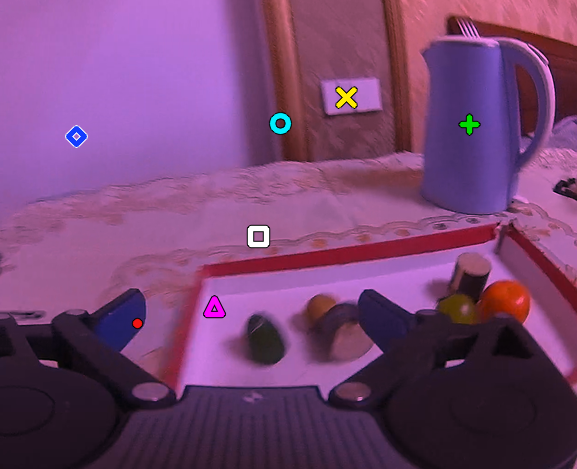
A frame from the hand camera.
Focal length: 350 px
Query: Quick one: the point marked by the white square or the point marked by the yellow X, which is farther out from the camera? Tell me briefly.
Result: Probably the point marked by the yellow X.
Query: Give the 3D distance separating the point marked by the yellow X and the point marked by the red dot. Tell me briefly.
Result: About 885 mm, straight-line.
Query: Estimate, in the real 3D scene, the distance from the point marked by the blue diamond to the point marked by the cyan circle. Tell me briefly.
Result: Somewhere around 574 mm.
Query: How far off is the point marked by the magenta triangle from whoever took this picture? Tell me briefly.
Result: Depth: 305 mm.
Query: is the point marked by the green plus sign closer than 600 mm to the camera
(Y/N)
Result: Y
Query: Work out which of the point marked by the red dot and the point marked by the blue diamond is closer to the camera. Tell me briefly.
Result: The point marked by the red dot, I think.
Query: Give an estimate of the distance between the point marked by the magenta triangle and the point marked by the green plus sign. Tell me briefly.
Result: It comes to 367 mm.
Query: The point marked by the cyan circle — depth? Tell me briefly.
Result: About 861 mm from the camera.
